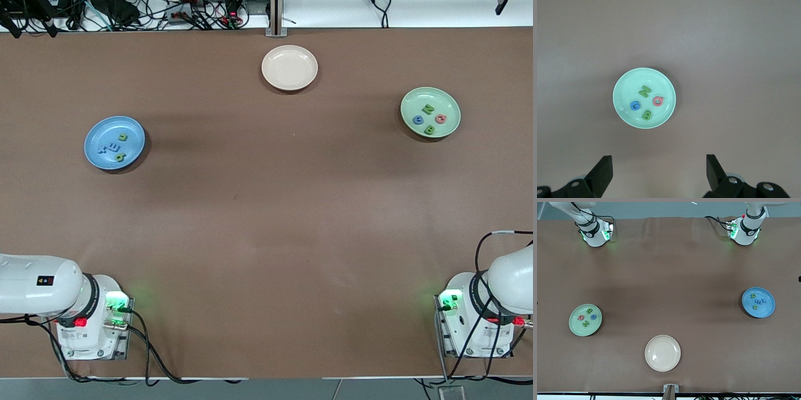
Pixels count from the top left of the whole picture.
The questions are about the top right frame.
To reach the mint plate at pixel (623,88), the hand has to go left.
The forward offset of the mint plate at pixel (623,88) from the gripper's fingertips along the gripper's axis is 36 cm.
